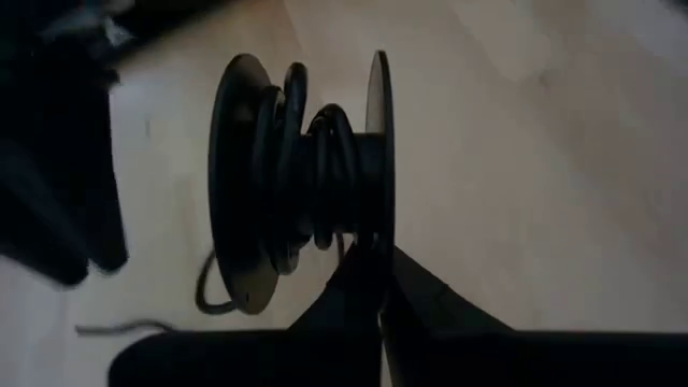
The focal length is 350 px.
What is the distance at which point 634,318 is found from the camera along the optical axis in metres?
0.176

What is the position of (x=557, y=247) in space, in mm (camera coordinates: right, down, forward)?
(121, 29, 198)

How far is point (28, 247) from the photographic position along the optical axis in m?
0.137

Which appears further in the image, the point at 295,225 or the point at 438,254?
the point at 438,254

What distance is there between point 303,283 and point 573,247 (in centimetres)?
16.5

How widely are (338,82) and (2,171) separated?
0.731ft

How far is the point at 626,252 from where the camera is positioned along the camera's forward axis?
18.8 centimetres

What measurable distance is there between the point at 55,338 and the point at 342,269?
1.023ft

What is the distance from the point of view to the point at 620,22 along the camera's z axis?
0.785 ft

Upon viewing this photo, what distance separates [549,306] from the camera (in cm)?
18.9

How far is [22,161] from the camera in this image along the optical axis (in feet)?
0.375

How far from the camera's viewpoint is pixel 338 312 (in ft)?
0.207

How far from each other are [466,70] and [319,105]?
11.6cm

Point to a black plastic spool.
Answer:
[306,176]

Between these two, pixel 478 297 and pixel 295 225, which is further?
pixel 478 297

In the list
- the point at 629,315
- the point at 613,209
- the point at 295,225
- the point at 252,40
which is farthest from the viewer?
the point at 252,40

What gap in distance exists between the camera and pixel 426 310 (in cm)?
6.4

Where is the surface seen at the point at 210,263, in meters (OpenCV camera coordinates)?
(-0.101, 0.050, 0.258)
